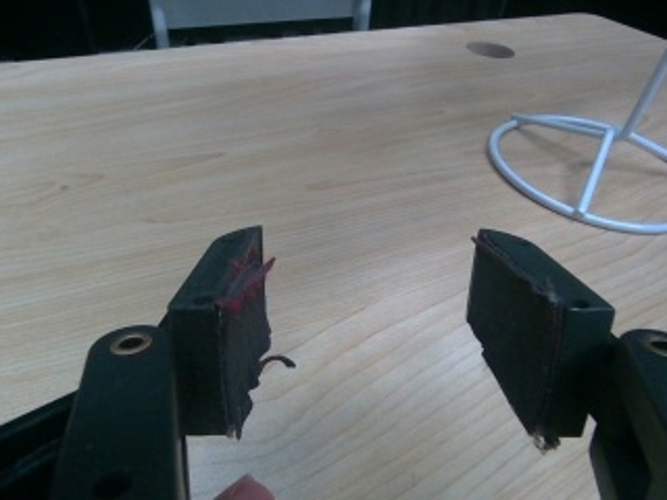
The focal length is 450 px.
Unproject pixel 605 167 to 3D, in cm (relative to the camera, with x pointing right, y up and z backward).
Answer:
(18.4, 5.6, -30.7)

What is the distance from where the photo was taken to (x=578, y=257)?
237 millimetres

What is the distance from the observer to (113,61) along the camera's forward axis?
0.384 m

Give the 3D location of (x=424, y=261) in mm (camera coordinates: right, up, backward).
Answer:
(45, -6, -226)

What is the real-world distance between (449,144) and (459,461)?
0.220m

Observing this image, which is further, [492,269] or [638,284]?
[638,284]

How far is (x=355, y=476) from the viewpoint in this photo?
0.148m

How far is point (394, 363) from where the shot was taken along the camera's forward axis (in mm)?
181

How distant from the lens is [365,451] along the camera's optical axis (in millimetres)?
154

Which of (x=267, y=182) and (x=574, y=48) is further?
(x=574, y=48)

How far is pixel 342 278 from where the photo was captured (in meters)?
0.214

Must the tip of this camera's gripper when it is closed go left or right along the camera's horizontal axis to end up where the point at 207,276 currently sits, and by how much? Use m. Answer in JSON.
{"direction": "left", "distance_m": 0.031}

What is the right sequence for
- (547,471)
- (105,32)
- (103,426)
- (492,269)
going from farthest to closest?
(105,32), (547,471), (492,269), (103,426)

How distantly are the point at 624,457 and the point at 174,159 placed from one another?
269 millimetres

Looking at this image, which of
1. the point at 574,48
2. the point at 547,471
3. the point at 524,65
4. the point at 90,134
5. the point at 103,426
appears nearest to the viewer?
the point at 103,426

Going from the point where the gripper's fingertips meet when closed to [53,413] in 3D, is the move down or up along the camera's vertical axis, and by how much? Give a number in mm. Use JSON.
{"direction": "down", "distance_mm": 17}

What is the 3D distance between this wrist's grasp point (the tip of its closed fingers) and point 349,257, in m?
0.111

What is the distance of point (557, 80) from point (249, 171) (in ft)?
1.055

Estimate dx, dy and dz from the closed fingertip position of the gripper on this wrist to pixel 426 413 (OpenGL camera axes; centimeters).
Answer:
(2.6, -5.2, -5.2)

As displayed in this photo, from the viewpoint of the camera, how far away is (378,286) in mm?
211

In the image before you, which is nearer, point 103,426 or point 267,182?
point 103,426

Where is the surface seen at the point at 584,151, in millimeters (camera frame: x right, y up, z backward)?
(179, 71, -324)

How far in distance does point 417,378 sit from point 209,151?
194 mm

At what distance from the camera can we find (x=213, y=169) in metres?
0.273

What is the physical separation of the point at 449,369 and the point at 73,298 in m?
0.161

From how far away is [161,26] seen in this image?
1.438m

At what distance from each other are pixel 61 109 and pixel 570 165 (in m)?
0.354
